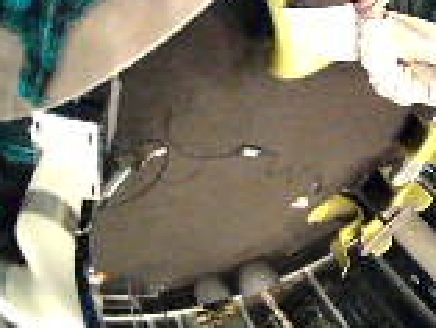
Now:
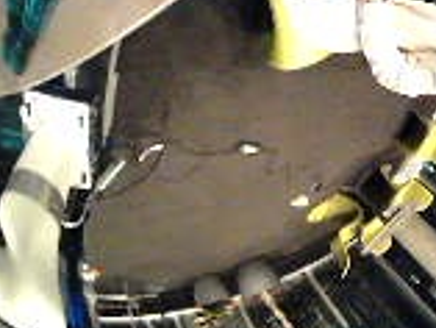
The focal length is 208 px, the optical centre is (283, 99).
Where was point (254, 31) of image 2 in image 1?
[255, 38]
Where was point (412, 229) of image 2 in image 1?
[412, 229]
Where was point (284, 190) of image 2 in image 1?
[285, 192]
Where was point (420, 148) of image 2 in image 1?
[420, 150]
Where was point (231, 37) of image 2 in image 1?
[232, 43]
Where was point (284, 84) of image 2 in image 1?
[285, 89]
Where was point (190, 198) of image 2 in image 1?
[192, 201]
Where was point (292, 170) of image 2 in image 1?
[293, 173]
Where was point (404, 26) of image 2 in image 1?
[402, 43]
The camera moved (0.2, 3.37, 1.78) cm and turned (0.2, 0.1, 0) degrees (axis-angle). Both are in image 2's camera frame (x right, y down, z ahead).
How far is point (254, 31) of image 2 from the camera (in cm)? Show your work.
Same point in image 1: (255, 38)
Lens distortion: small
Corrected for the turn = (255, 38) rotated by (-0.2, -0.1, 0) degrees = (255, 39)
Shift in y = 39 - 31 = 8 px, too small to triangulate
Depth by eye ~ 104.6 cm
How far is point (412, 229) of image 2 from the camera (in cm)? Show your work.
Same point in image 1: (412, 229)
Lens distortion: too large to triangulate
Depth by eye ~ 256.9 cm
